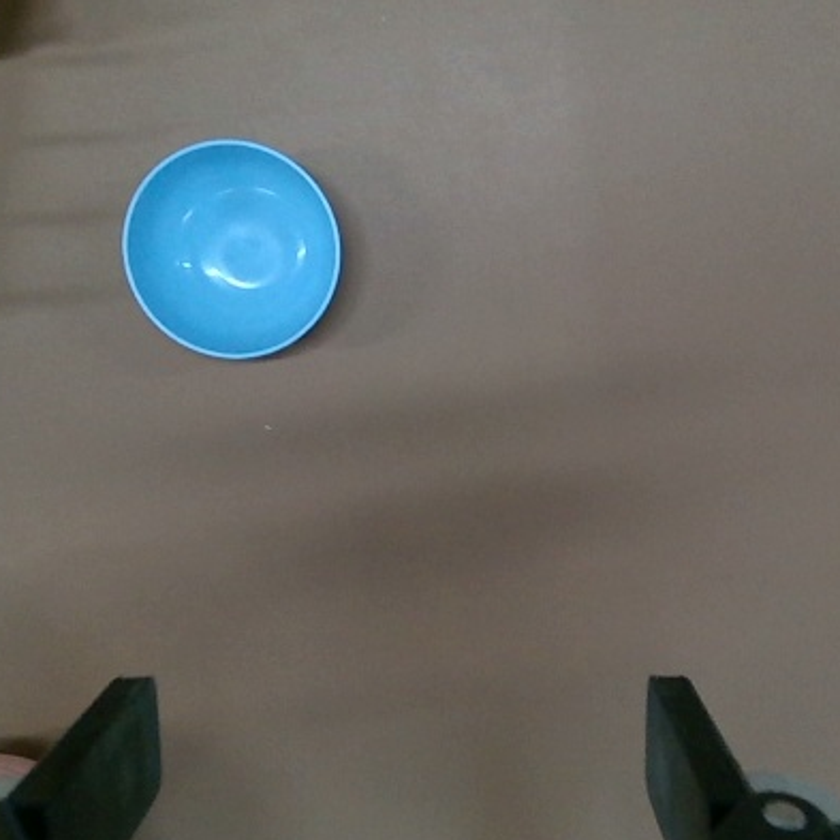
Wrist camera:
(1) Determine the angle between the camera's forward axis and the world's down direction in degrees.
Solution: Around 13 degrees.
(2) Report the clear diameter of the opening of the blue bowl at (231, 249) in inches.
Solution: Around 5.0 inches.
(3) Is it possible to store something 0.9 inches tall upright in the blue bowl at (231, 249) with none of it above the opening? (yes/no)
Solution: Yes.
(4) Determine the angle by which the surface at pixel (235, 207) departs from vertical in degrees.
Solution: Around 75 degrees.
